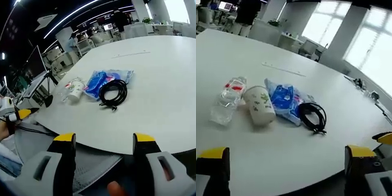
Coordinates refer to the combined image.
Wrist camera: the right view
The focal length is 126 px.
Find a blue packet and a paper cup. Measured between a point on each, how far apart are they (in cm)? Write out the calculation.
Blue packet: pixel (284, 101), depth ≈ 38.3 cm
Paper cup: pixel (259, 113), depth ≈ 27.1 cm
Gap across the image ≈ 5.8 cm
Depth gap = 38.3 − 27.1 = 11.2 cm
Total distance = √(gap across the image² + depth gap²) = √(5.8² + 11.2²) = 12.6 cm
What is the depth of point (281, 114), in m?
0.35
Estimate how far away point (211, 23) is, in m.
1.71
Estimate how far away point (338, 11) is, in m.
3.13
